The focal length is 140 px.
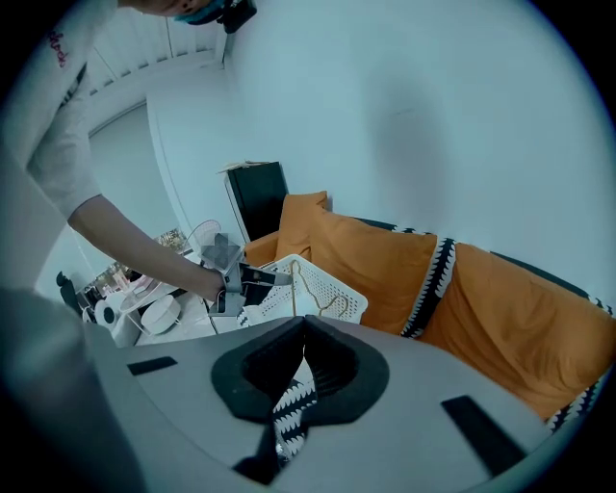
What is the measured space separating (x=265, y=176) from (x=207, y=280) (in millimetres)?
947

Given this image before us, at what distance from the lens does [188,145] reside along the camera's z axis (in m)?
1.134

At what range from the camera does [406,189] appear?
0.399 meters

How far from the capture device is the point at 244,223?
0.995 metres

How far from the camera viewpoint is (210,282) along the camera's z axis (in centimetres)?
23.1

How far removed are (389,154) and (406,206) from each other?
0.591ft

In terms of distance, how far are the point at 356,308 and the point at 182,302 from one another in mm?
1881

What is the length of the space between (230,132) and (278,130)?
962mm

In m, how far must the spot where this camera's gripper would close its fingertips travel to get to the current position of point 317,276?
0.388

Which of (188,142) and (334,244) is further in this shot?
(188,142)

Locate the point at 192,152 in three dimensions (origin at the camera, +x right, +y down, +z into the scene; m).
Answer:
(-1.270, -0.988, 1.179)

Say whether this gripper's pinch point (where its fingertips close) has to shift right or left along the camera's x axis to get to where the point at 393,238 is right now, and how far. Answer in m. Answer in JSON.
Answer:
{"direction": "right", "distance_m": 0.234}

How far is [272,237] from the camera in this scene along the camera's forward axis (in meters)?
1.019

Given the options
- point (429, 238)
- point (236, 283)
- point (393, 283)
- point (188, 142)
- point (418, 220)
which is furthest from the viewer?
point (188, 142)

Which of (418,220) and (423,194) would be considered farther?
(418,220)

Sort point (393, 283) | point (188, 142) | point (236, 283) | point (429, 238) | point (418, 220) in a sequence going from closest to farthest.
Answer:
1. point (236, 283)
2. point (429, 238)
3. point (393, 283)
4. point (418, 220)
5. point (188, 142)

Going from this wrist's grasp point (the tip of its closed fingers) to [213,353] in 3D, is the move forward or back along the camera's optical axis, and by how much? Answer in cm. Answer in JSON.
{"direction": "back", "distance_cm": 5.4}

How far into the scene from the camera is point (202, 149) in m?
1.224

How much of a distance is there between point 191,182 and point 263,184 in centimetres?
102.9

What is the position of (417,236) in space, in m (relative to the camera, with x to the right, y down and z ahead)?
(0.263, -0.016, 0.305)

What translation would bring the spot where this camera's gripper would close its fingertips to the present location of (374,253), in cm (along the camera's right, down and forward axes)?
(18.8, -2.4, 27.1)

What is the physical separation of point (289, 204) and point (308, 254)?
1.210 feet

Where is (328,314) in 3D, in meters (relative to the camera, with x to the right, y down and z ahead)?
(0.075, 0.264, 0.505)

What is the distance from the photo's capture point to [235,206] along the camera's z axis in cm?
104.5

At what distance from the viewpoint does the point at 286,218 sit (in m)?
0.915

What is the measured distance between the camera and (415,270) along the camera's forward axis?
0.991 ft

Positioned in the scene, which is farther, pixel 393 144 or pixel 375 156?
pixel 375 156
